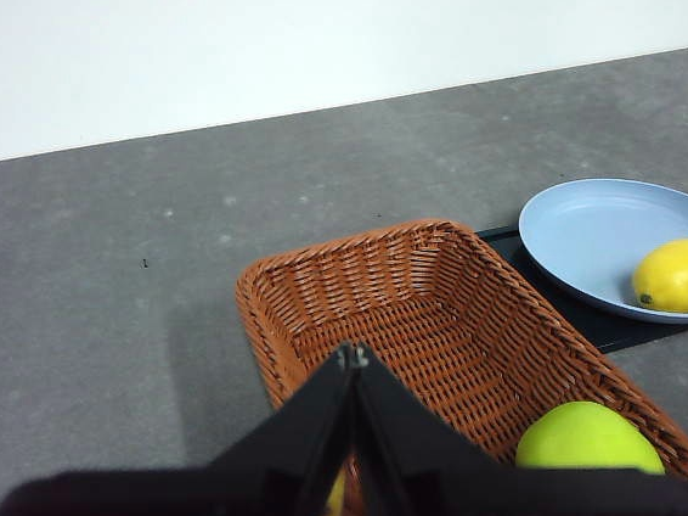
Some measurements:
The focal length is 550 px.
Answer this for the image: the point at (681, 404) closer to the camera than the point at (73, 298)? -> yep
The point at (610, 223) is less than 110 cm from camera, true? -> yep
How far does the camera sit from the point at (446, 111)? Report lengths in cm. Digits only. -> 78.3
Give me the range from the camera to the point at (457, 464). Report lengths in cm. Digits only. -> 7.9
how far is the point at (457, 464) from the point at (35, 170) in real life
Report lengths in cm. Digits only. -> 71.5
So how far away from us is the point at (35, 170) in this picture? Report lengths in cm. Digits only. -> 66.7
